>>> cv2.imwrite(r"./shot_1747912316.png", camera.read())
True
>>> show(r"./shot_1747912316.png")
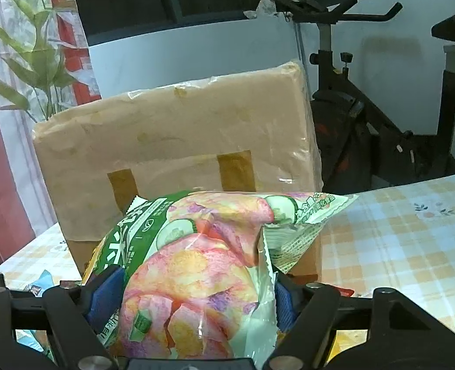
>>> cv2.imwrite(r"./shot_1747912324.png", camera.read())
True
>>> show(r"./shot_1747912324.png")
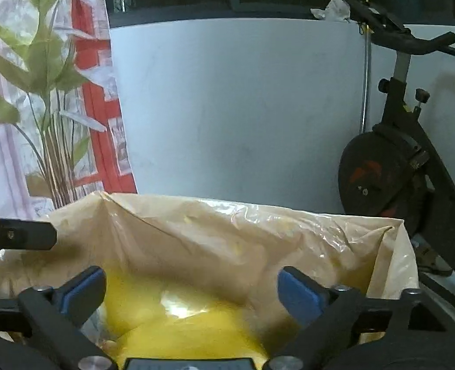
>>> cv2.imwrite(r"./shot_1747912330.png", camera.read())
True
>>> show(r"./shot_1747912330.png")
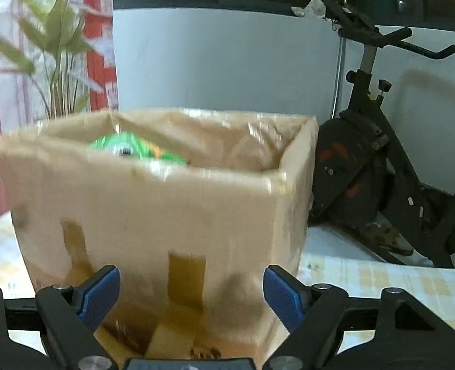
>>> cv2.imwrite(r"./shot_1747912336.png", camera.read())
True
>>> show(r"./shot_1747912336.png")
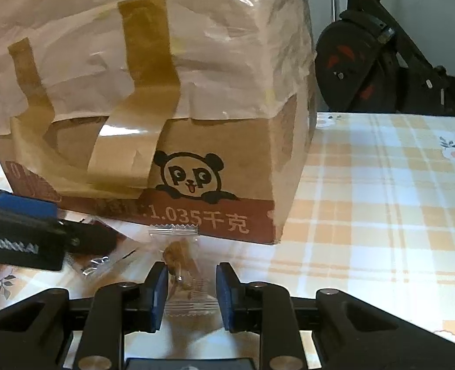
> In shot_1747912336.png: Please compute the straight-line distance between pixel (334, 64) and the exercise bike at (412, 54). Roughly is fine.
399 mm.
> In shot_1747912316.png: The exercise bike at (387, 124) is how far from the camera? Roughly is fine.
1111 mm.
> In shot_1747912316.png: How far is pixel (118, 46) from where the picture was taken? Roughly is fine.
1155 mm.
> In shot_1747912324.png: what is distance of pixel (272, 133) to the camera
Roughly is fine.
1272 mm.
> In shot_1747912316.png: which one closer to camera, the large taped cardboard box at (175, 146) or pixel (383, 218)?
The large taped cardboard box at (175, 146).
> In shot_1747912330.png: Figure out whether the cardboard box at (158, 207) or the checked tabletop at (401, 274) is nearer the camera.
The cardboard box.
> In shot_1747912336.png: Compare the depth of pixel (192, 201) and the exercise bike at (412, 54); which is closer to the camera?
Pixel (192, 201).
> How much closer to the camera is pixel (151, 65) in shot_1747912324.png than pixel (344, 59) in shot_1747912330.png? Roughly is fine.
524 mm.
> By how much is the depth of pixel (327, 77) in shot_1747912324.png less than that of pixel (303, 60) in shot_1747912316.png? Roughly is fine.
335 mm.
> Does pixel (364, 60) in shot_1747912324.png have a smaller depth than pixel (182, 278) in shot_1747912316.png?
Nope.
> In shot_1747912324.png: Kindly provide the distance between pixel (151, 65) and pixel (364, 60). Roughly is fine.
986 mm.
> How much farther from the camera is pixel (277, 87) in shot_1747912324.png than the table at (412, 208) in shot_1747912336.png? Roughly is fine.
1018 mm.
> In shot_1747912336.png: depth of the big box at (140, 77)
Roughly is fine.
163 mm.
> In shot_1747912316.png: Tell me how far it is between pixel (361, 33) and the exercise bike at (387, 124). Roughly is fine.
509 mm.
